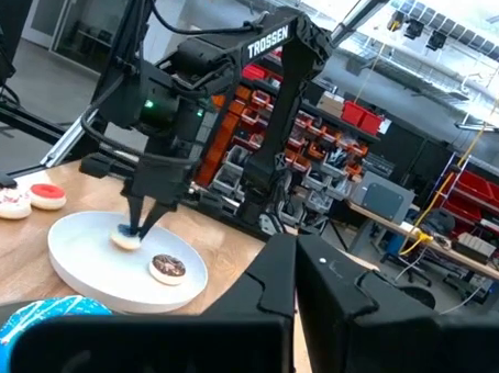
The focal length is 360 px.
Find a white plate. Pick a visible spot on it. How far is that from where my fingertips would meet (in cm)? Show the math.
Where the fingertips would meet: at (293, 241), depth ≈ 10.9 cm
White plate: at (104, 271), depth ≈ 39.0 cm
Ahead = object depth - fingertip depth = 39.0 - 10.9 = 28.1 cm
Right of the fingertips ≈ -18.0 cm
Down from the fingertips ≈ 8.2 cm
Straight-line distance = √(ahead² + right² + down²) = √(28.1² + (-18.0)² + 8.2²) = 34.4 cm
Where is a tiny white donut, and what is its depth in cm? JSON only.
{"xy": [7, 205], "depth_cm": 42.0}
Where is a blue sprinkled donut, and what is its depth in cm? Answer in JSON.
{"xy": [21, 317], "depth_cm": 26.1}
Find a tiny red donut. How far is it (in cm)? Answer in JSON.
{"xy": [43, 190], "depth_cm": 48.3}
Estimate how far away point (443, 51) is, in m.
4.064
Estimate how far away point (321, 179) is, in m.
2.307
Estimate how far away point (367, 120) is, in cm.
222.4
